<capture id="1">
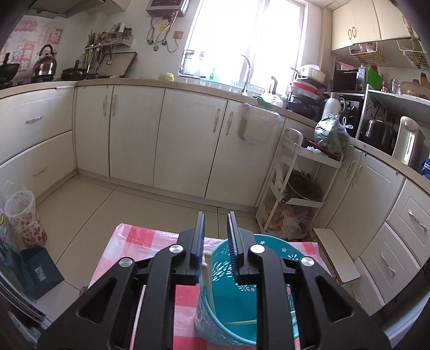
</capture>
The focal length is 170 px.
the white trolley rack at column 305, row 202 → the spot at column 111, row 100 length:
137.1 centimeters
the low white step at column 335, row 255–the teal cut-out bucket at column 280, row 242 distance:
70.7 centimeters
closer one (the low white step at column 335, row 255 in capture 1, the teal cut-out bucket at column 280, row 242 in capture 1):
The teal cut-out bucket
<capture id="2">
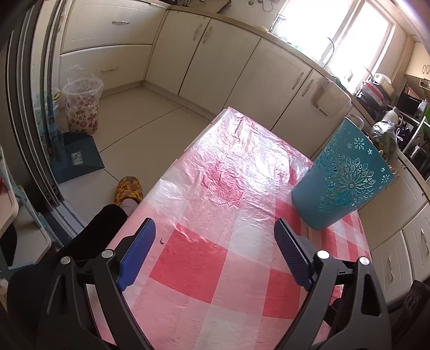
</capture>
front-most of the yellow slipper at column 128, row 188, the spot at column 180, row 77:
The yellow slipper at column 128, row 188
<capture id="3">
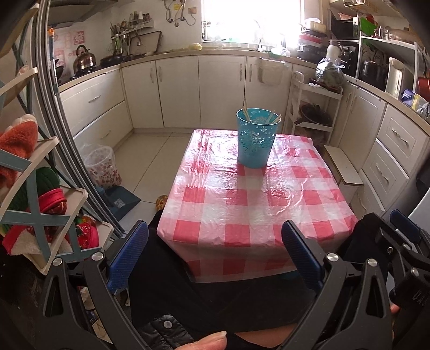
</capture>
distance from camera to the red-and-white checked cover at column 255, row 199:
42.1 centimeters
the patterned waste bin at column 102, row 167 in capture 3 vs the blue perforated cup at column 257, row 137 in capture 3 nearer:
The blue perforated cup
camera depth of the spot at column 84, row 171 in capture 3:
49.4 centimeters
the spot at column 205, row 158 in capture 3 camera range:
55.0 centimeters
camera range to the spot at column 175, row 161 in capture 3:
126.5 centimeters
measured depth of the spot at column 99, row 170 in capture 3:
85.3 centimeters
